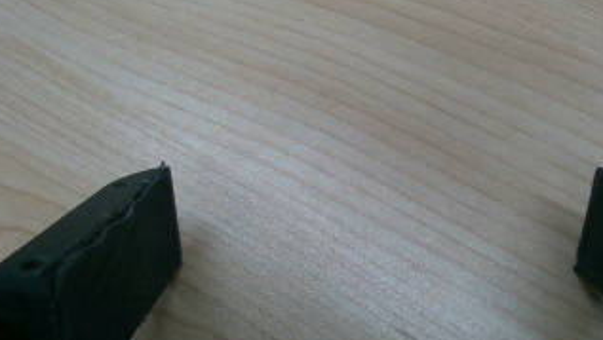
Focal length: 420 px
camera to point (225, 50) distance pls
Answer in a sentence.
The range from the camera to point (225, 50) is 4.9in.
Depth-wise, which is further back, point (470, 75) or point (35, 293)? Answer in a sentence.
Out of point (470, 75) and point (35, 293), the one further from the camera is point (470, 75).
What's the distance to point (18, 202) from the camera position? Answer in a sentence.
From where the picture was taken, point (18, 202) is about 4.4in away.
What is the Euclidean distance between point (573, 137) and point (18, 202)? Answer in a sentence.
The 3D distance between point (573, 137) and point (18, 202) comes to 5.7in.
